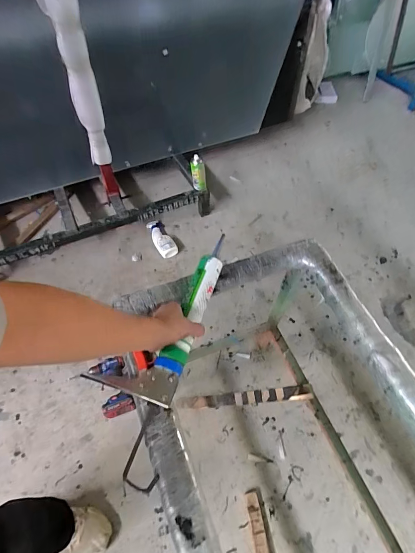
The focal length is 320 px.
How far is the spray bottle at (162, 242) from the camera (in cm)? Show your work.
Endpoints: (150, 221), (173, 257)
True size ≈ 22.4 cm
Size in pixels = sqrt((173 - 150)^2 + (257 - 221)^2) = 43 px
Depth = focal length * true size / size in pixels = 320 * 22.4 / 43 = 166.7 cm
